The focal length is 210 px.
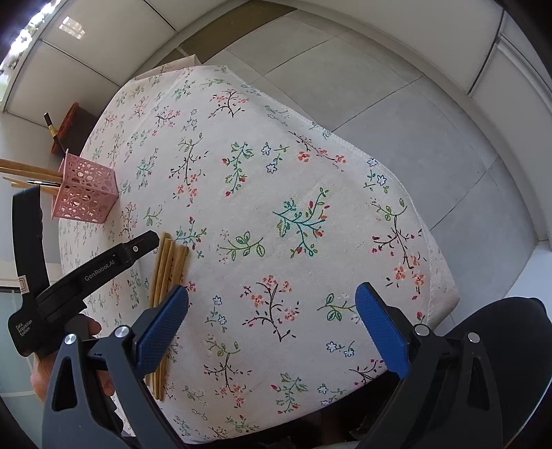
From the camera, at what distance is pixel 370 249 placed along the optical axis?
146 mm

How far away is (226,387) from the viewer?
0.171 m

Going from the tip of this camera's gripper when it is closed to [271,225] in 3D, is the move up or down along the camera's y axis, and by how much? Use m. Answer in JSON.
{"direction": "up", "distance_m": 0.039}

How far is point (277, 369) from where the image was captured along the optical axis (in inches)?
6.22

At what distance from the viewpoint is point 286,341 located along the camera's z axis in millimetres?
159

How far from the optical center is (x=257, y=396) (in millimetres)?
159

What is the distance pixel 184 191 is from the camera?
0.691 feet

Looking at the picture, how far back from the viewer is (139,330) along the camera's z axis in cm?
6.9

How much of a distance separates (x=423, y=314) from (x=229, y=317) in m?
0.165

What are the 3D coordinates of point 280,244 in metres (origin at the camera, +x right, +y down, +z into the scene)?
(0.007, 0.013, 0.170)

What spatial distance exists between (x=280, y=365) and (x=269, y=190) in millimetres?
153

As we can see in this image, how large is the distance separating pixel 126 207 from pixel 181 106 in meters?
0.159

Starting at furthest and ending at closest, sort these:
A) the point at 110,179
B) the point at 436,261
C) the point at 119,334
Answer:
the point at 110,179 → the point at 436,261 → the point at 119,334

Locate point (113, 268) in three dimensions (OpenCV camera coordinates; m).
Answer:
(-0.115, 0.029, 0.121)

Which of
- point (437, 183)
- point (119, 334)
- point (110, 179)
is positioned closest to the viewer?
point (119, 334)

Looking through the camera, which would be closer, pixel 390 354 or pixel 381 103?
pixel 390 354

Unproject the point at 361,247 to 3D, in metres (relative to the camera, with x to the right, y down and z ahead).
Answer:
(0.066, 0.014, 0.149)

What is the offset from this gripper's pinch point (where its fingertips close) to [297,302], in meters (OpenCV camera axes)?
(0.018, 0.021, 0.031)

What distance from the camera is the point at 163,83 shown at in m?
0.272

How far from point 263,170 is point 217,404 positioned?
0.253 metres

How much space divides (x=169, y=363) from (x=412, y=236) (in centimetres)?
28.6

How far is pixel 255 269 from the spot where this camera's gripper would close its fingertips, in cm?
4.8

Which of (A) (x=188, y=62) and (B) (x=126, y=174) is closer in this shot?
(B) (x=126, y=174)

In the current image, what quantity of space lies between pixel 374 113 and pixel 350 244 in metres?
0.423

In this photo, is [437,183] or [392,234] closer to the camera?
[392,234]

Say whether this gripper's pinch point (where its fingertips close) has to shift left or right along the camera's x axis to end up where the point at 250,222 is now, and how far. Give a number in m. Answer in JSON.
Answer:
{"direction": "left", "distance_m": 0.019}

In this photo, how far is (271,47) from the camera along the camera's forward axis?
526 mm
